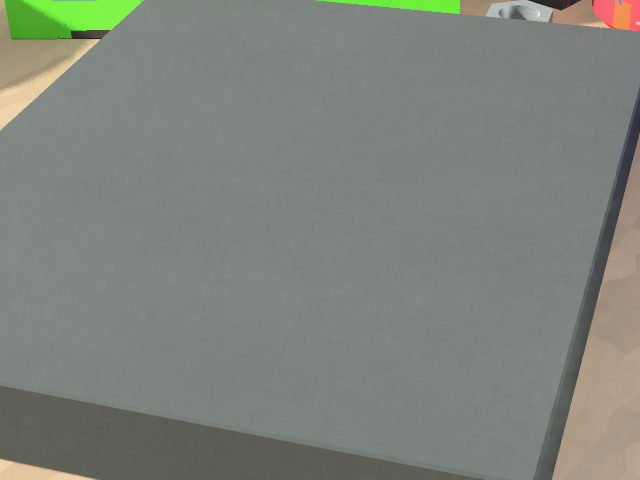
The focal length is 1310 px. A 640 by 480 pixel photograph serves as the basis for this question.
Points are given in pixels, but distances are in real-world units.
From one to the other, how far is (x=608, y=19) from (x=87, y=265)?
274mm

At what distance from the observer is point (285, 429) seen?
0.306 meters

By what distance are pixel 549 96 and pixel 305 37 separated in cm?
10.0

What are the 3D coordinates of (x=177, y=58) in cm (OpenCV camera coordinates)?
(-5.2, -6.7, 48.1)

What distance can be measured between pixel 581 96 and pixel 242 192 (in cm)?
12.6

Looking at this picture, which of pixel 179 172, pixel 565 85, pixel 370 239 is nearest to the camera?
pixel 370 239

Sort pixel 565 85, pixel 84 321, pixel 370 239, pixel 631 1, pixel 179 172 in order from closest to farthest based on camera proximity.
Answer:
1. pixel 84 321
2. pixel 370 239
3. pixel 179 172
4. pixel 565 85
5. pixel 631 1

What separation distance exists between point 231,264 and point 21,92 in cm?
19.5

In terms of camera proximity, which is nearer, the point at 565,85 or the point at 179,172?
the point at 179,172

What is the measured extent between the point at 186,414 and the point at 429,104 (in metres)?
0.172

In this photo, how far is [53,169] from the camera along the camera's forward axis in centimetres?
41.4

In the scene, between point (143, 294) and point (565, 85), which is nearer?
point (143, 294)

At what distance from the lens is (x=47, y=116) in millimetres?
445

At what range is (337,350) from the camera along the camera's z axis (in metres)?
0.331

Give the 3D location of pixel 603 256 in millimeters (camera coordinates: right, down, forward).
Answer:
(84, 5, 389)

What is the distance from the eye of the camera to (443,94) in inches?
17.70

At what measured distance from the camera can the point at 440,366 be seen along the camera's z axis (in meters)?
0.324

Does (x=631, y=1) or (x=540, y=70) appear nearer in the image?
(x=540, y=70)

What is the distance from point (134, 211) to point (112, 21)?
0.626 ft

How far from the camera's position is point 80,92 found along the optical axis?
1.510 feet

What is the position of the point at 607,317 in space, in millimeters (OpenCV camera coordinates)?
(84, 23, 384)

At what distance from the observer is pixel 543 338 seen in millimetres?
332

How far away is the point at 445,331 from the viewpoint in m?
0.336
